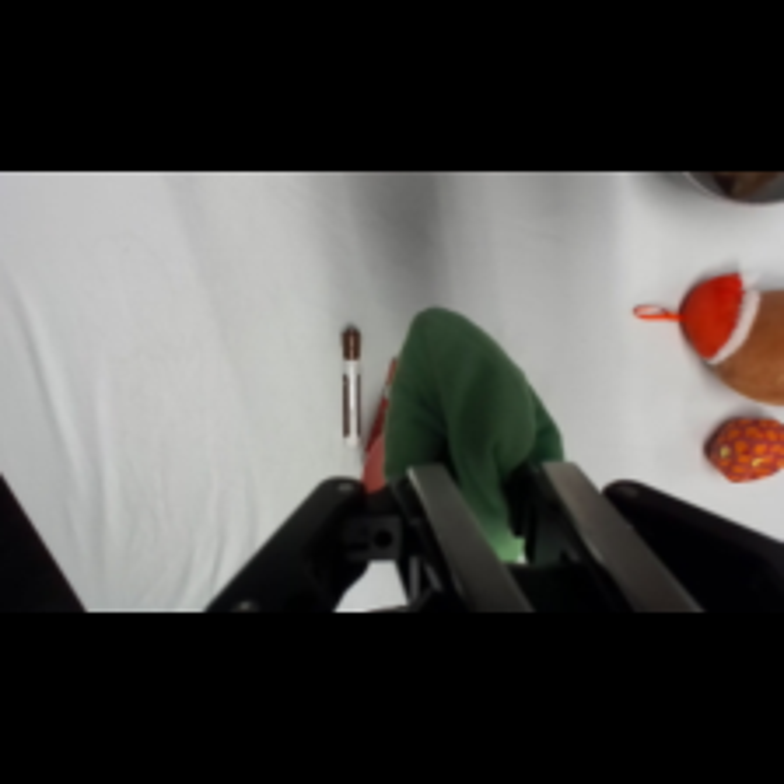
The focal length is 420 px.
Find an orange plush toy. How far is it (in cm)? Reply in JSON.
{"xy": [743, 449], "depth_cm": 41.0}
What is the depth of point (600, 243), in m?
0.385
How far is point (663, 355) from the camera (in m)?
0.420
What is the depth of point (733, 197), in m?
0.334
